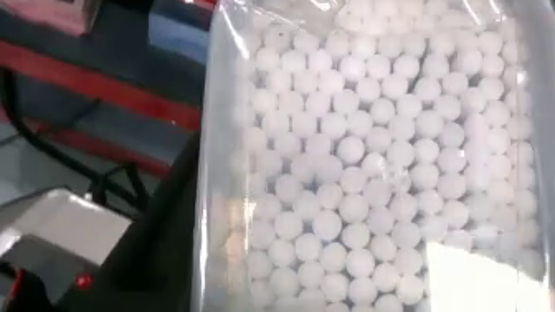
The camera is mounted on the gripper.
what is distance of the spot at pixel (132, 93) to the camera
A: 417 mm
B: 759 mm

B

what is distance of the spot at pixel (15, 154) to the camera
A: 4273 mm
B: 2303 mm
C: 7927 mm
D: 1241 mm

D

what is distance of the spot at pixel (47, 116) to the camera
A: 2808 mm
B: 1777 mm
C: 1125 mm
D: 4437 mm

C

